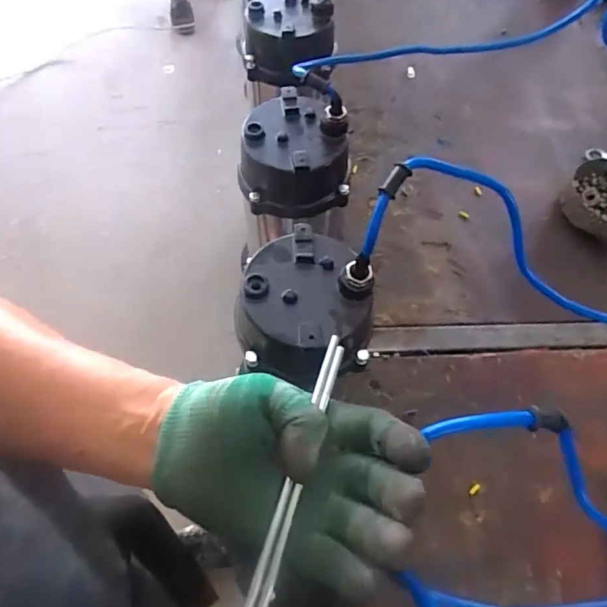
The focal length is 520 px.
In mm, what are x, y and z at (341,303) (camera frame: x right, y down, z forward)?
(31, 0, 425)

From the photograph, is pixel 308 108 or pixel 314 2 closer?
pixel 308 108

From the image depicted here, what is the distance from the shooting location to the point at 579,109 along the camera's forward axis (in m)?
0.855

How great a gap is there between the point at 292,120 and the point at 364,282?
22.1 cm

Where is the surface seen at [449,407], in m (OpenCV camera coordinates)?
(0.176, 0.125, 0.646)

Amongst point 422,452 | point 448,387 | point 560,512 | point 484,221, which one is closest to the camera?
point 422,452

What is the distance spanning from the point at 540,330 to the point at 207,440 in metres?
0.539

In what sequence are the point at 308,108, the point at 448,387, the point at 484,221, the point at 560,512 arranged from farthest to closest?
the point at 484,221 > the point at 448,387 > the point at 560,512 > the point at 308,108

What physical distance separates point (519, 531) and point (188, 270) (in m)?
1.625

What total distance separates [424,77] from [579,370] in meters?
0.583

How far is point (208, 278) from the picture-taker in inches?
79.69

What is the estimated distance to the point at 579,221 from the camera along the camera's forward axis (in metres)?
0.775

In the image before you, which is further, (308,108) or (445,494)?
(445,494)

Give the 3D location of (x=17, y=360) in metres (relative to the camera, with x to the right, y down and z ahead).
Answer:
(-0.183, 0.036, 0.330)

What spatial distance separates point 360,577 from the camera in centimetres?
26.9

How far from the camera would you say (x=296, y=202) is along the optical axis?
1.747 ft

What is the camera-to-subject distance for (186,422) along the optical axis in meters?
0.308

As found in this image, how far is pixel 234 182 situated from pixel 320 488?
1.712m

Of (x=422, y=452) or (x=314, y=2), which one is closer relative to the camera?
(x=422, y=452)

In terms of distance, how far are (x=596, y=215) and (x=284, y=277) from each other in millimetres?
565

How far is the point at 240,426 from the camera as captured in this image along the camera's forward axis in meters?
0.294

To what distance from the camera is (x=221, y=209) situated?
1944 mm

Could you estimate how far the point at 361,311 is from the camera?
431 mm
